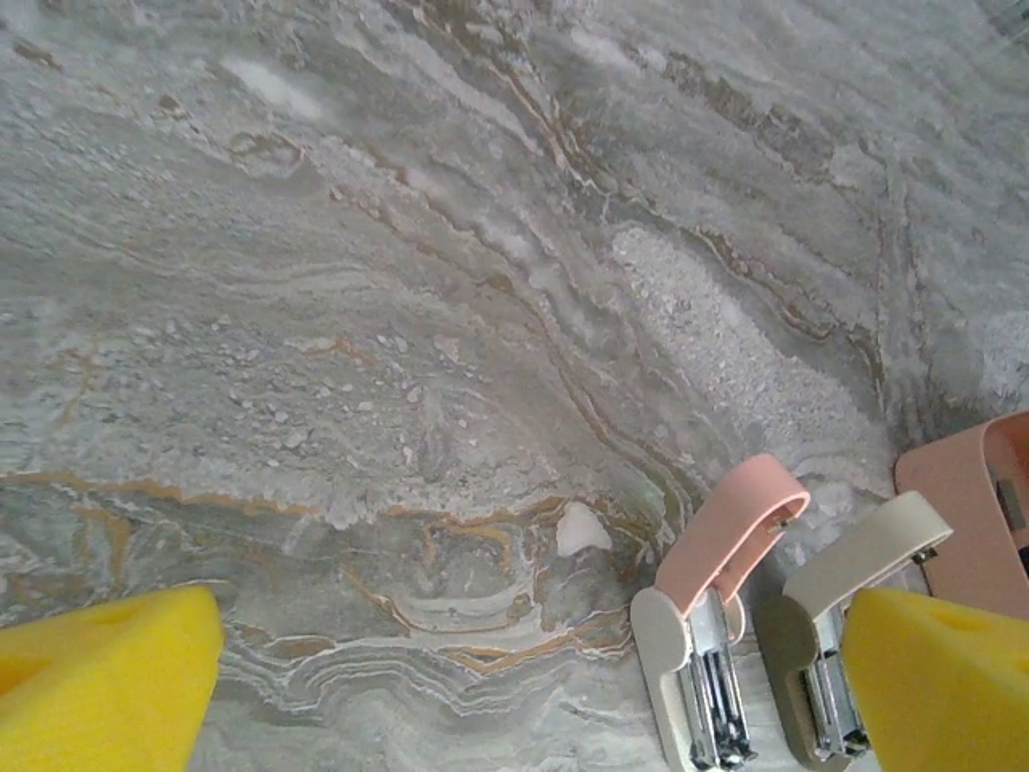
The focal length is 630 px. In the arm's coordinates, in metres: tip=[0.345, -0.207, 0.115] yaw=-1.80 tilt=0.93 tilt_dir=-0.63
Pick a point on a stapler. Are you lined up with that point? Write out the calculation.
Stapler: pixel (732, 523)
Going straight down, the gripper lands at: (367, 629)
Gap right in the picture ≈ 0.082 m
Gap up in the picture ≈ 0.026 m
Picture right, in the arm's axes = (cos(yaw), sin(yaw)) = (cos(-1.80), sin(-1.80)) = (-0.227, -0.974)
Picture up, in the arm's axes = (-sin(yaw), cos(yaw)) = (0.974, -0.227)
Move = gap right × picture right + gap up × picture up = 0.082 × (-0.227, -0.974) + 0.026 × (0.974, -0.227) = (0.007, -0.086) m
Goal = tip + move = (0.345, -0.207) + (0.007, -0.086) = (0.352, -0.293) m
Distance to move = √(0.007² + (-0.086)²) = 0.086 m
Lined up (within 0.02 m)? 0.086 ≥ 0.02, so no
